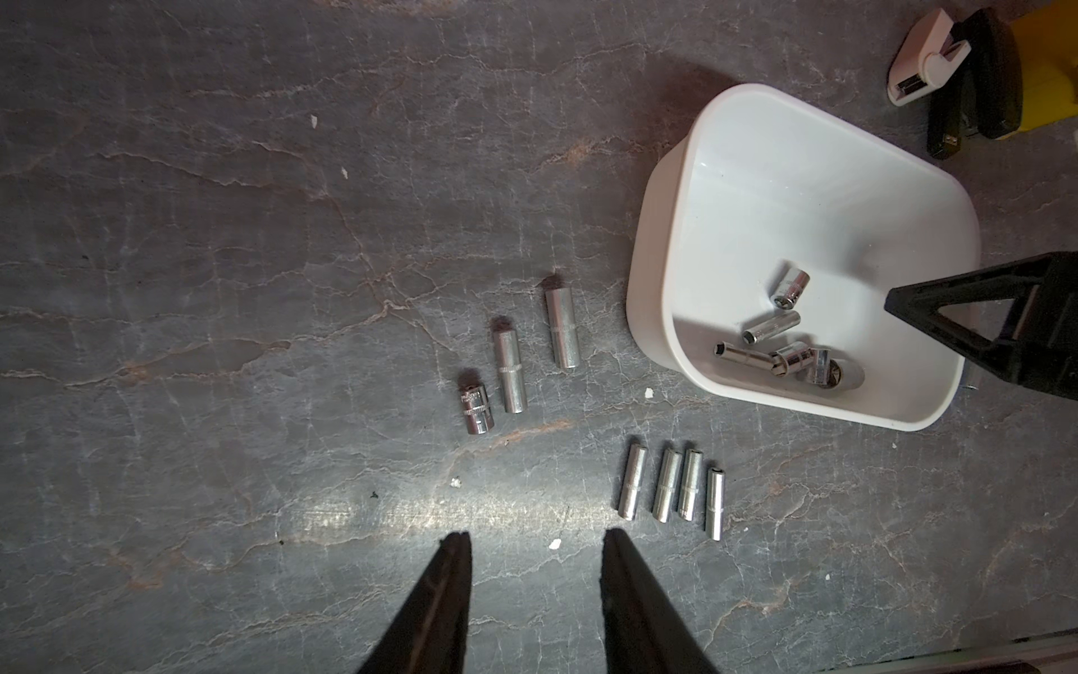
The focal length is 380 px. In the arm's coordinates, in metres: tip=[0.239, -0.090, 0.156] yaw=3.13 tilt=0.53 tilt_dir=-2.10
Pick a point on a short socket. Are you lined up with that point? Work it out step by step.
Short socket: pixel (473, 396)
Spot straight below the gripper: (472, 422)
Error right in the picture ≈ 0.001 m
Error up in the picture ≈ 0.014 m
Picture right, in the arm's axes = (cos(yaw), sin(yaw)) = (cos(3.13), sin(3.13)) = (-1.000, 0.012)
Picture up, in the arm's axes = (-sin(yaw), cos(yaw)) = (-0.012, -1.000)
Move = error right × picture right + error up × picture up = 0.001 × (-1.000, 0.012) + 0.014 × (-0.012, -1.000) = (-0.001, -0.014) m
Target = tip + move = (0.239, -0.090) + (-0.001, -0.014) = (0.238, -0.104) m
Distance to move = √((-0.001)² + (-0.014)²) = 0.014 m
Lined up (within 0.02 m)? 0.014 < 0.02, so yes
